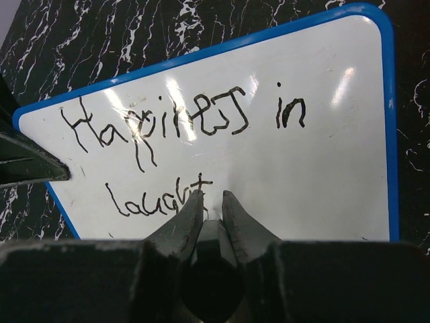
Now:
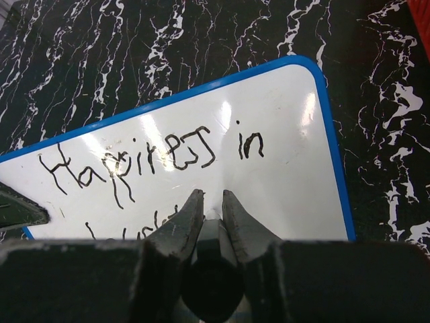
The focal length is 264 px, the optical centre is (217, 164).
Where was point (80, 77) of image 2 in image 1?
[108, 32]
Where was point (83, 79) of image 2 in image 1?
[110, 35]
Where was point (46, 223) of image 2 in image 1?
[67, 180]
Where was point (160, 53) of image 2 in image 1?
[193, 9]
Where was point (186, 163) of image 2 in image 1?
[215, 128]
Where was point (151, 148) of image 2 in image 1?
[178, 108]
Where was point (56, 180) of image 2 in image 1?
[77, 136]
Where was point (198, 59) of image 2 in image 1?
[234, 17]
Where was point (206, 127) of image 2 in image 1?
[241, 88]
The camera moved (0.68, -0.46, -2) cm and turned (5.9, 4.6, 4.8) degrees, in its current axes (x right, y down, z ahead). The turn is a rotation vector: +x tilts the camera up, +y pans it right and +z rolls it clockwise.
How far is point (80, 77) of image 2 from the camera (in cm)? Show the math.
Same point in image 1: (108, 32)
Lens distortion: small
With the camera's turn undone = (108, 32) rotated by (-5.9, -4.6, -4.8) degrees = (78, 70)
Shift in y = 70 - 77 = -7 px, too small to triangulate
Depth by eye ~ 48.7 cm
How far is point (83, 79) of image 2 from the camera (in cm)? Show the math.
Same point in image 1: (110, 35)
Lens distortion: small
With the camera's turn undone = (110, 35) rotated by (-5.9, -4.6, -4.8) degrees = (80, 73)
Shift in y = 73 - 79 = -6 px, too small to triangulate
Depth by eye ~ 48.1 cm
